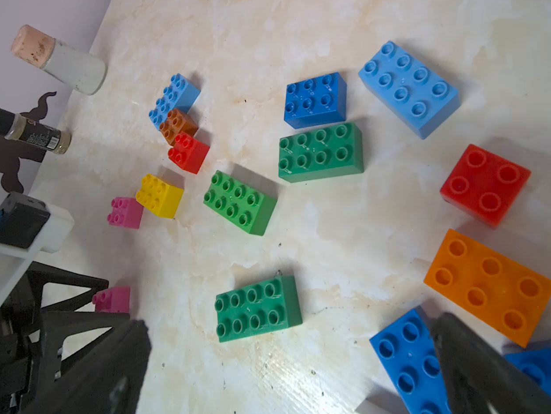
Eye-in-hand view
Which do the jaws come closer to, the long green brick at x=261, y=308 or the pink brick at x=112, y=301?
the long green brick

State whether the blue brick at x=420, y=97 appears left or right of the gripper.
right

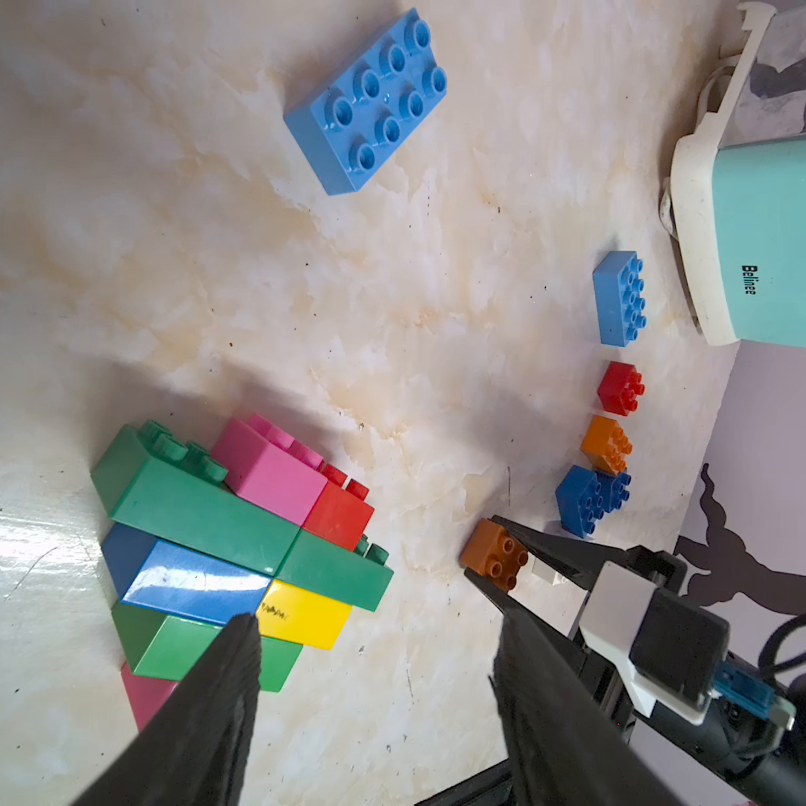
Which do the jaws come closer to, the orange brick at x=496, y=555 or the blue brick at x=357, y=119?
the blue brick

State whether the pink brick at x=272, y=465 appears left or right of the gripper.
left

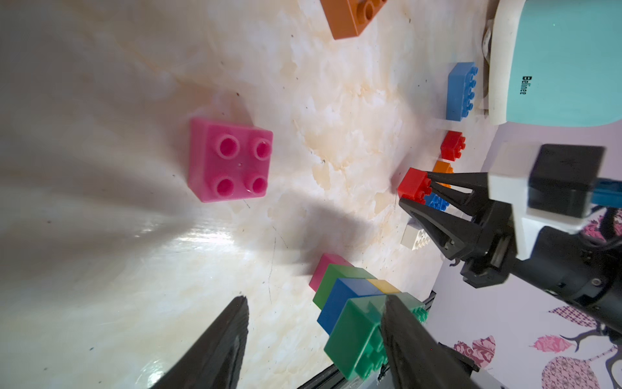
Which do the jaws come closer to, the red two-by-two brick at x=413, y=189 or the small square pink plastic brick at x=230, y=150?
the small square pink plastic brick

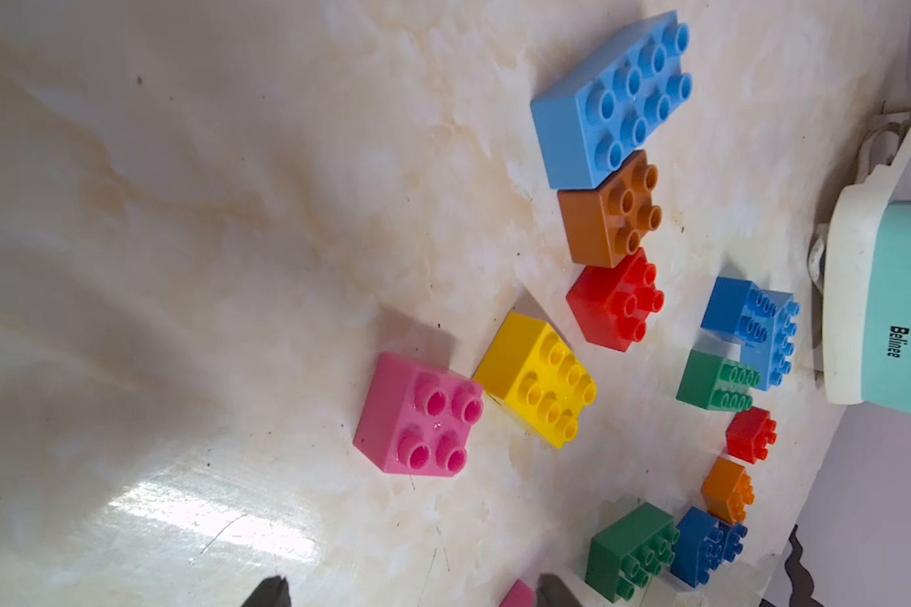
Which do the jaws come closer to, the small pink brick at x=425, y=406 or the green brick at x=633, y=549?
the small pink brick

